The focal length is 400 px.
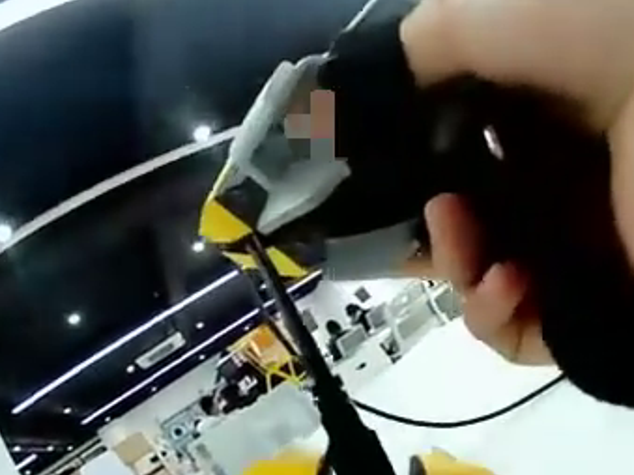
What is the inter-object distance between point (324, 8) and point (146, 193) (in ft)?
6.998

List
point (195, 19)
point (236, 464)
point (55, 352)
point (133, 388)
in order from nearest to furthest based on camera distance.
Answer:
point (236, 464), point (195, 19), point (55, 352), point (133, 388)

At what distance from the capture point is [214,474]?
1.851 m

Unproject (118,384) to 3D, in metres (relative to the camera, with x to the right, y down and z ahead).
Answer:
(-3.130, 2.182, 5.238)

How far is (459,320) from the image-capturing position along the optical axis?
1015 millimetres

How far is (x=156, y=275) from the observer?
4463 mm

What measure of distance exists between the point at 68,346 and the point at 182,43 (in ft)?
13.015

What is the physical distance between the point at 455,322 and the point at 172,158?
250.6 cm

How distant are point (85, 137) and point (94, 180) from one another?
46.9 cm

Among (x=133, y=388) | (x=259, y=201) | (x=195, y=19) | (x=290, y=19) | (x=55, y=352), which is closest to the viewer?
(x=259, y=201)

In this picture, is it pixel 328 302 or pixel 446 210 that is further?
pixel 328 302

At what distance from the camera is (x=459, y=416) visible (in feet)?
1.400

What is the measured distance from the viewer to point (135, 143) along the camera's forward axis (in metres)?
2.750

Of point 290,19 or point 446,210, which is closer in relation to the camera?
point 446,210

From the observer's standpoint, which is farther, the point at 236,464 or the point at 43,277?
the point at 43,277

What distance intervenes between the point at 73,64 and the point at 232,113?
1.530 metres

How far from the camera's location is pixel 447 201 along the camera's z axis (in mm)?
100

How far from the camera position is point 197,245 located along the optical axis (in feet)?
15.015

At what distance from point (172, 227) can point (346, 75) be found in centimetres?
412.4

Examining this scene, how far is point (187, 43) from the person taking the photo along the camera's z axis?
90.75 inches

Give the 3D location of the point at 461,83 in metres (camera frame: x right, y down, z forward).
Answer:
(0.033, -0.037, 0.085)

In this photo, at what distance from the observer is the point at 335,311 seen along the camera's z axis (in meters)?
6.034

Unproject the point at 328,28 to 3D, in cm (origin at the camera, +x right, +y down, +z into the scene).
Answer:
(5.2, -174.0, 296.3)
